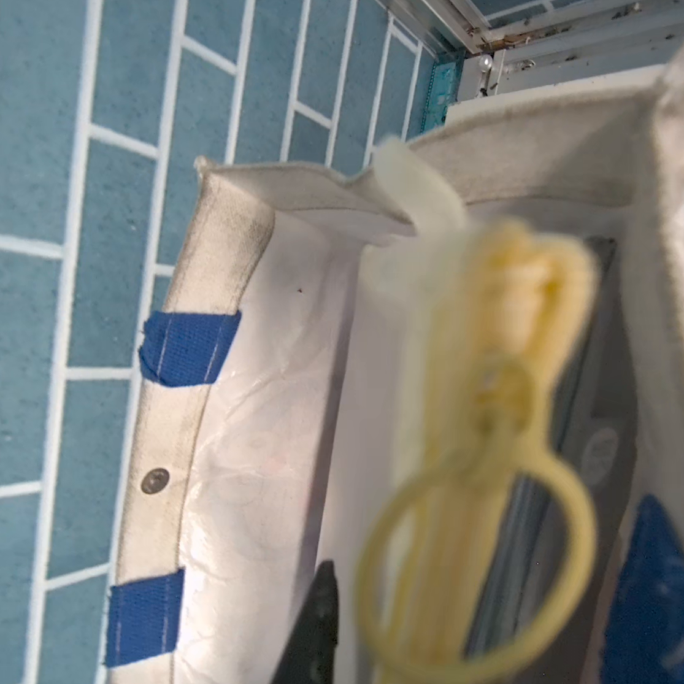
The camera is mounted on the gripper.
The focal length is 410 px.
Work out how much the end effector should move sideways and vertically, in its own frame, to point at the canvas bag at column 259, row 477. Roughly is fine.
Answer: It's 6 centimetres to the left and 9 centimetres down in the gripper's frame.
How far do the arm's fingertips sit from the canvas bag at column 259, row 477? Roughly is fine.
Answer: Distance is 17 centimetres.
